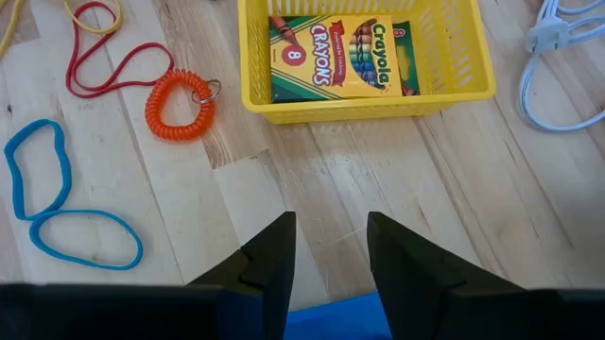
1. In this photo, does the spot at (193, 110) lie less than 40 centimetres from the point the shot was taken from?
Yes.
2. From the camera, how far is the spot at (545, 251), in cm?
22.6 centimetres.
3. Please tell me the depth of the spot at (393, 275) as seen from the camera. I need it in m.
0.082 metres.
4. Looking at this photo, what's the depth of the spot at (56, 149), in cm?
21.7 centimetres.
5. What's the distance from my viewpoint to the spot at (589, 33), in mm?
250 millimetres.
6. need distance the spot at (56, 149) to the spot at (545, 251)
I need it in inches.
14.4 inches.
